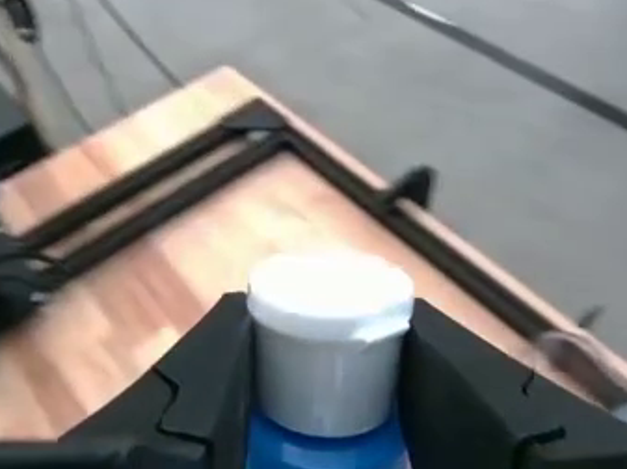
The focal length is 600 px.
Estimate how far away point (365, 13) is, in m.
2.383
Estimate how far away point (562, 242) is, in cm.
162.7
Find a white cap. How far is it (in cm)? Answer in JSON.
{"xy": [330, 302], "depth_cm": 9.0}
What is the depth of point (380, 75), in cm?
213.3
